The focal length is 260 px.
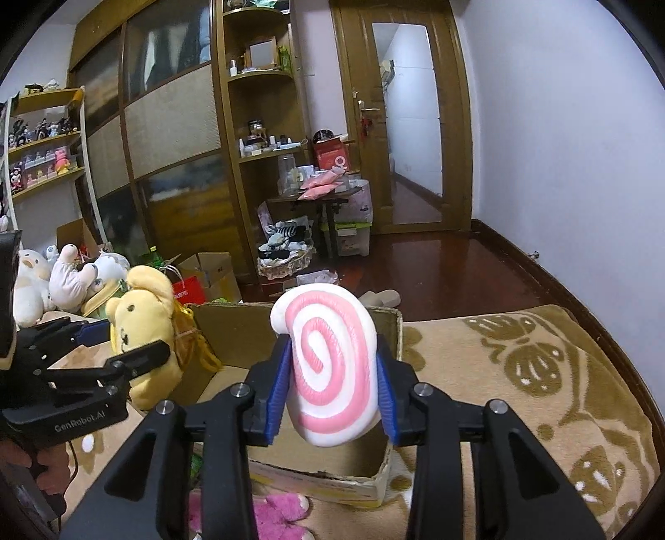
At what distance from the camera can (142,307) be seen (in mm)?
152

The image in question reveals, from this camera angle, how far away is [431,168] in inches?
65.73

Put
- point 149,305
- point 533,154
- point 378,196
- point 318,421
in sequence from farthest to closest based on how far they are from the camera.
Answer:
point 378,196
point 533,154
point 149,305
point 318,421

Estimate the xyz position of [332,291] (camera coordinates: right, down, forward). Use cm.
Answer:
(0.0, 0.7, 12.1)

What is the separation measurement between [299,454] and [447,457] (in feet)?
0.684

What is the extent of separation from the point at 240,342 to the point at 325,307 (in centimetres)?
20.9

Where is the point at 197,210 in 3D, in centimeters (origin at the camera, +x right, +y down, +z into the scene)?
(-76.9, -37.6, 129.4)

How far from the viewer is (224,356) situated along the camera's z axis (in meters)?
0.309

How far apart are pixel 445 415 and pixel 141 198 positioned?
171.8 centimetres

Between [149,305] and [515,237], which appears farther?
[515,237]

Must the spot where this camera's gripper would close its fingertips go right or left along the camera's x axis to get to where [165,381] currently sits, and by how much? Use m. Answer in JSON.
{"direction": "left", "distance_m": 0.124}

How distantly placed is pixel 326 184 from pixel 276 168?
47.1 cm

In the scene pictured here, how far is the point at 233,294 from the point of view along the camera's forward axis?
1.215 meters

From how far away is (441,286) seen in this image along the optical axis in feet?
4.119

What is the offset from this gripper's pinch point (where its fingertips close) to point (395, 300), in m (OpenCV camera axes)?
(0.278, 0.072, 0.956)

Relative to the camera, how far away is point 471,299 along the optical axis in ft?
3.703

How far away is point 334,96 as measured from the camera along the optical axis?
4.637 ft

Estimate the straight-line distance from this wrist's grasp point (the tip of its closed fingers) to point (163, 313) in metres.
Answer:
0.133

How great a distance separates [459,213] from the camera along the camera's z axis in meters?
1.780

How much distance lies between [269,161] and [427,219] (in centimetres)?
125.8

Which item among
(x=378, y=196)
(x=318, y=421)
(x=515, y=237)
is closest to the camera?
(x=318, y=421)

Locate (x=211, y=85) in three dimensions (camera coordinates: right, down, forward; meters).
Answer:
(-0.586, -0.928, 0.891)

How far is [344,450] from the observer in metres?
0.203

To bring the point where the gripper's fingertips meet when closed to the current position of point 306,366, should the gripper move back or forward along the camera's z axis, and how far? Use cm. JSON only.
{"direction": "back", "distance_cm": 2.5}

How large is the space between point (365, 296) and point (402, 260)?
58.8 centimetres

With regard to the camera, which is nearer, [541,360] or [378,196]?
[541,360]

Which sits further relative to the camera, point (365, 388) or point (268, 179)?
point (268, 179)
